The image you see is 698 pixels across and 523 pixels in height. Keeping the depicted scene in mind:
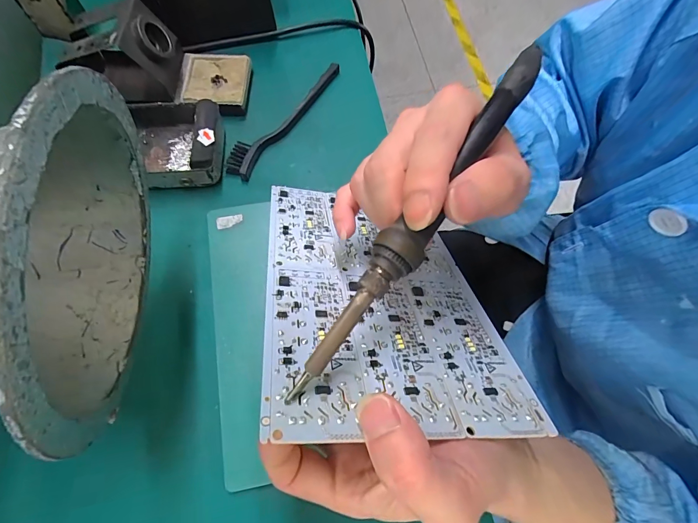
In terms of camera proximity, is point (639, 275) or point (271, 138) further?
point (271, 138)

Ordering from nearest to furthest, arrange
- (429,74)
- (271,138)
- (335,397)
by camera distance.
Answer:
(335,397) → (271,138) → (429,74)

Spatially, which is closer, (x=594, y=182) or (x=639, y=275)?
(x=639, y=275)

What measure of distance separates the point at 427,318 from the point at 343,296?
5.1 centimetres

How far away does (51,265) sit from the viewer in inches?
8.27

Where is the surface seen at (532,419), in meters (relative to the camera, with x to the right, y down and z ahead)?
(0.086, 0.075, 0.166)

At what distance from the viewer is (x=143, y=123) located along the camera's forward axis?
33.5cm

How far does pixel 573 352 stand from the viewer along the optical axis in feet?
1.042

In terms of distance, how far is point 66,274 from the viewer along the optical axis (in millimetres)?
215

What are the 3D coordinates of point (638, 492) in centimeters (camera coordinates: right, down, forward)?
(17.1, 13.7, 21.0)

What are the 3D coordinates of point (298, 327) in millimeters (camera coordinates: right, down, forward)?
(-26, 34, 177)

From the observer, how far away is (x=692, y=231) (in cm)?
21.6

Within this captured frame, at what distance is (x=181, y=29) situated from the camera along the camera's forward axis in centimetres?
40.8

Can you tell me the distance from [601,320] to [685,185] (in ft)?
0.382

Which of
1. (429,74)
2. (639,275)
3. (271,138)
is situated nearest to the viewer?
(639,275)

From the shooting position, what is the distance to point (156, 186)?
0.312 meters

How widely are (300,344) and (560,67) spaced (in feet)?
1.086

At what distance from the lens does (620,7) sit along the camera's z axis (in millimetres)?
262

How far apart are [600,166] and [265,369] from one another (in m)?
0.351

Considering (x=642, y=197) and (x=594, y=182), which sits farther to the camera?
(x=594, y=182)

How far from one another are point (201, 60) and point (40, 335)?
308 millimetres

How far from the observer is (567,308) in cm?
31.8

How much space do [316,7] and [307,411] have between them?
1.555 ft
